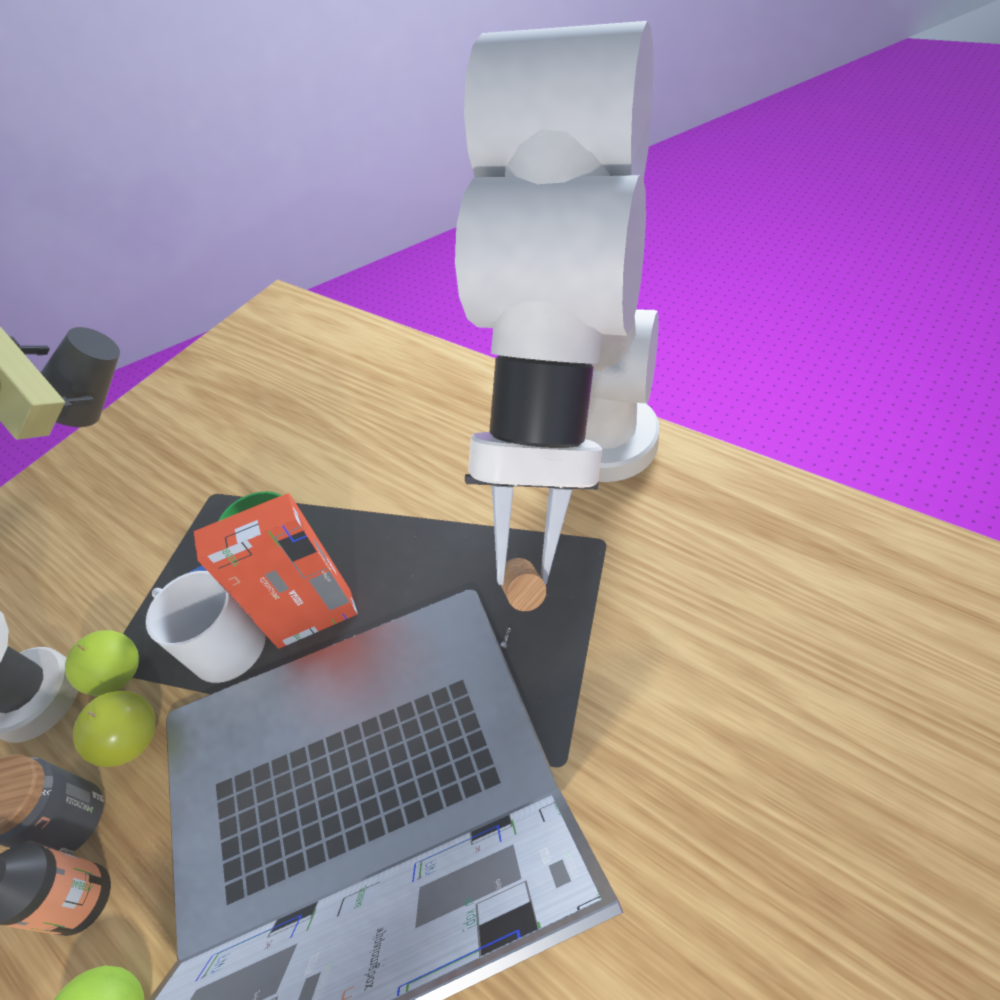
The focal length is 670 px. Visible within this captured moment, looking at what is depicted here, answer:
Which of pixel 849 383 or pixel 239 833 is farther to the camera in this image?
pixel 849 383

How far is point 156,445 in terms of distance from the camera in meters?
1.013

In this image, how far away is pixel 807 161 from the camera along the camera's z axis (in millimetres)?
2948

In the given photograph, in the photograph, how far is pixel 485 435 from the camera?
1.624 ft

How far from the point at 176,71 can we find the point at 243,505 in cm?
213.4

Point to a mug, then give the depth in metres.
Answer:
[194,615], 0.769 metres

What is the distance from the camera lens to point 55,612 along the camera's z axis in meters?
0.843

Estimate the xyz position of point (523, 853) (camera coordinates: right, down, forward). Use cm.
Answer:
(1.8, 26.8, 50.7)

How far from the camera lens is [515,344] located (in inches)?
17.71

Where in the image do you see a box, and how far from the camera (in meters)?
[276,570], 0.669 meters

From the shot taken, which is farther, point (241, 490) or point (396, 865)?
point (241, 490)

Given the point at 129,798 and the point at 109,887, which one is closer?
the point at 109,887

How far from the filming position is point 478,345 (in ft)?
8.185

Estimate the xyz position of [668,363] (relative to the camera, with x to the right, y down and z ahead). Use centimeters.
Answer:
(57.5, -46.6, 228.3)

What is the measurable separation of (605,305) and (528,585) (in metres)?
0.210

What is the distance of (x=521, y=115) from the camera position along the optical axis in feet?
1.409

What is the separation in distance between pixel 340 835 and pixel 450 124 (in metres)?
2.807

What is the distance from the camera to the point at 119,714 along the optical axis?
2.196ft

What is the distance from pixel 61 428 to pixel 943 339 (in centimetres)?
314.6
